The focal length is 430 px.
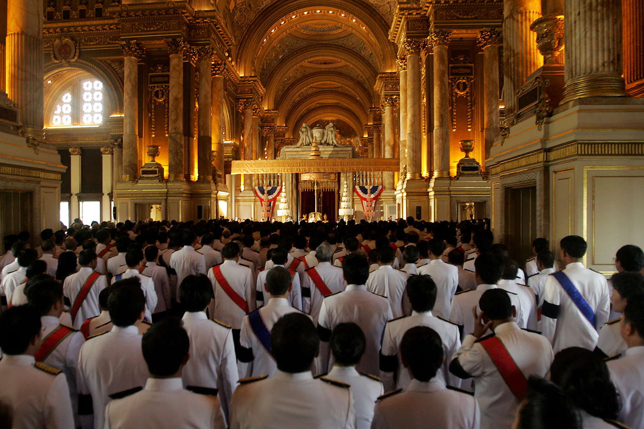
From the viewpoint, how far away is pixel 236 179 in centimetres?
2830

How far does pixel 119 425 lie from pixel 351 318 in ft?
6.81

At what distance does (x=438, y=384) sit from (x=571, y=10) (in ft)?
21.6

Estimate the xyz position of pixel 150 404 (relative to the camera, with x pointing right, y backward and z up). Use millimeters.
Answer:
(-791, -1979, -879)

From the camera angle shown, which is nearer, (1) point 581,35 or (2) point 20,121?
(1) point 581,35

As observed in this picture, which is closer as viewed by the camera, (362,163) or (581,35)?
(581,35)

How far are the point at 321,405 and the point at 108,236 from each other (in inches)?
268

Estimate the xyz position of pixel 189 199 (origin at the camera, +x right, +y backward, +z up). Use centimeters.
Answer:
(-576, -1859, 64)

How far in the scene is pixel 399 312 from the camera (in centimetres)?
484

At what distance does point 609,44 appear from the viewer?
6035mm

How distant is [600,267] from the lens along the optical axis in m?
5.57

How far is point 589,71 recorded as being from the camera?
6.08 m

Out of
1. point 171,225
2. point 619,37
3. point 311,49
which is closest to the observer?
point 619,37

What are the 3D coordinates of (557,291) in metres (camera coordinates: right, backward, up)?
(2.08, -3.79, -0.68)

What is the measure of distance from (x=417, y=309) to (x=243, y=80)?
27501 mm

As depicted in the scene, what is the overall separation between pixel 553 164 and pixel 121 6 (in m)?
18.5

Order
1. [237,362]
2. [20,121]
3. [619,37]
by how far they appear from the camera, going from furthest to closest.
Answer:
1. [20,121]
2. [619,37]
3. [237,362]

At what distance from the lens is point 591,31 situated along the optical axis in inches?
241

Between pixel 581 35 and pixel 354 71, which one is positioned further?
pixel 354 71

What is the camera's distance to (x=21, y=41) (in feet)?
35.1

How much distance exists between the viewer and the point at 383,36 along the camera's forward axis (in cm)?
2758

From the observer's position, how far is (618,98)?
5.86 meters

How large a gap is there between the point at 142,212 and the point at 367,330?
17.2 m
